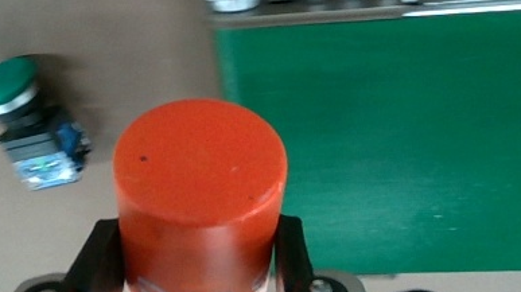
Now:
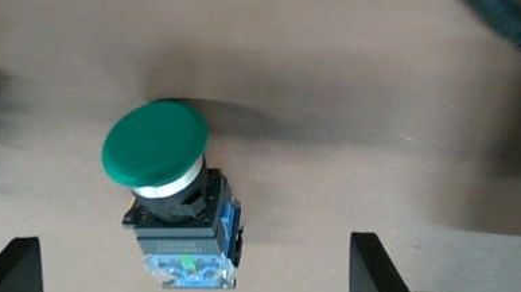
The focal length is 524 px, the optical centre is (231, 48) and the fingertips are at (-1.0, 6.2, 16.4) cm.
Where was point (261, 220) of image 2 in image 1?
[100, 139]
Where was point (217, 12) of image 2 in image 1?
out of view
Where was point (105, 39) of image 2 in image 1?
out of view
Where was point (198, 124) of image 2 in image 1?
[30, 66]
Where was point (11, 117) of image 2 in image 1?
out of view
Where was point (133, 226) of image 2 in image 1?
[2, 142]
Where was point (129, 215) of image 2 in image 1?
[0, 137]
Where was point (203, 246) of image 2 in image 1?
[46, 148]
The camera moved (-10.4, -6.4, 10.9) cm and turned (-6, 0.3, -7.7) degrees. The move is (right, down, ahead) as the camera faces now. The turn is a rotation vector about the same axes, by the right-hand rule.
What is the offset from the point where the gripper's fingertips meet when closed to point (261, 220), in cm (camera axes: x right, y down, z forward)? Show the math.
Match in image 1: (100, 139)
Lens distortion: small
With the camera's turn undone = (100, 139) rotated by (6, -0.3, 7.7) degrees = (91, 65)
Shift in x = 91 - 261 = -170 px
Pixels from centre = 91 - 231 = -140 px
Depth = (focal length * move right - pixels from centre * move ahead) / shift = (524 * (-10.4) - (-140) * 10.9) / (-170) = (-5449.6 - (-1526)) / (-170) = -3923.6 / (-170) = 23.1 cm
Right of the camera = (x - centre x) * depth / focal length = (261 - 231) * 23.1 / 524 = 1.3 cm
Down from the camera = (y - centre y) * depth / focal length = (220 - 48) * 23.1 / 524 = 7.6 cm
Offset = (right, down, depth) - fingertips = (1.3, 7.6, 23.1) - (-1.0, 6.2, 16.4) = (2.3, 1.4, 6.7) cm
Between the fingers? no
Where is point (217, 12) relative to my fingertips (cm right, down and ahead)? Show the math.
Match in image 1: out of view, so can't triangulate
Depth ≈ 17.4 cm
Right of the camera = (x - centre x) * depth / focal length = (217 - 231) * 17.4 / 524 = -0.5 cm
Down from the camera = (y - centre y) * depth / focal length = (12 - 48) * 17.4 / 524 = -1.2 cm
Offset = (right, down, depth) - fingertips = (-0.5, -1.2, 17.4) - (-1.0, 6.2, 16.4) = (0.5, -7.4, 1.0) cm
Between the fingers? no
